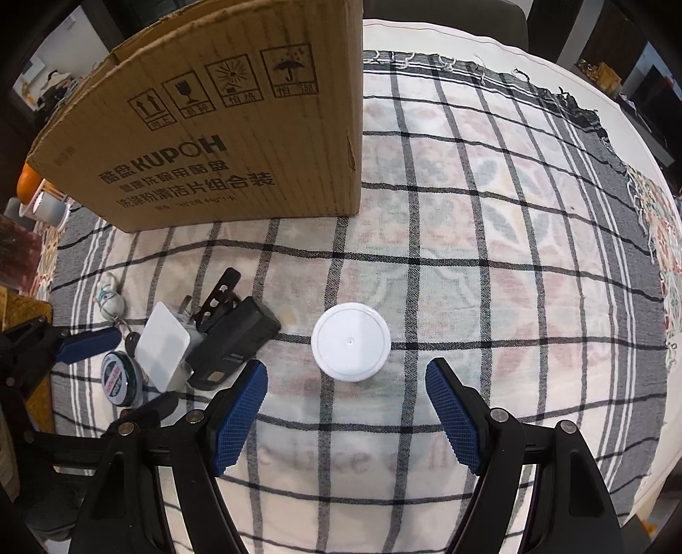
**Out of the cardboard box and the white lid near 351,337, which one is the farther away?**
The white lid.

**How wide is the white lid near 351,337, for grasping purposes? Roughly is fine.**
39 millimetres.

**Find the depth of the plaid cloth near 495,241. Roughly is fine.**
174 millimetres.

